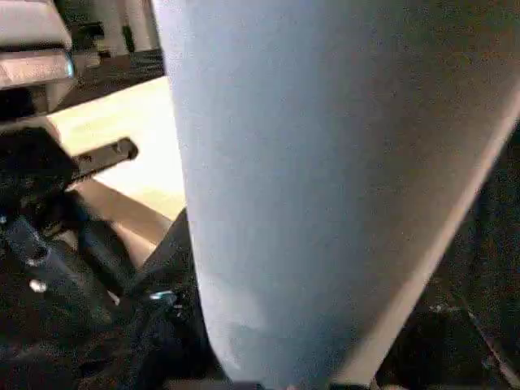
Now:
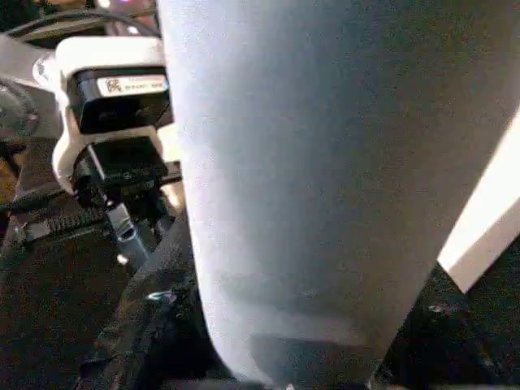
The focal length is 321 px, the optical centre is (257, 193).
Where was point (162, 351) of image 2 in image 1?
on the gripper
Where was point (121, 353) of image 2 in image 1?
on the gripper
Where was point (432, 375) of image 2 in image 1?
on the gripper
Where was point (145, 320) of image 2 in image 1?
on the gripper
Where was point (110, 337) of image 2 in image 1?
on the gripper
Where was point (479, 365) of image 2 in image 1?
on the gripper
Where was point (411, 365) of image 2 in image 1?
on the gripper
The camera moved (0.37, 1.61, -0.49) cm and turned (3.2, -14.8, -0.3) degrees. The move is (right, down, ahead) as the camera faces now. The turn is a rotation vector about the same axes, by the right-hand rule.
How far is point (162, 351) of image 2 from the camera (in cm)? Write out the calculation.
Same point in image 1: it moves with the camera, so can't triangulate
Depth ≈ 6.6 cm
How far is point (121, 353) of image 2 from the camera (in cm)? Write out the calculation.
Same point in image 1: it moves with the camera, so can't triangulate
Depth ≈ 6.1 cm
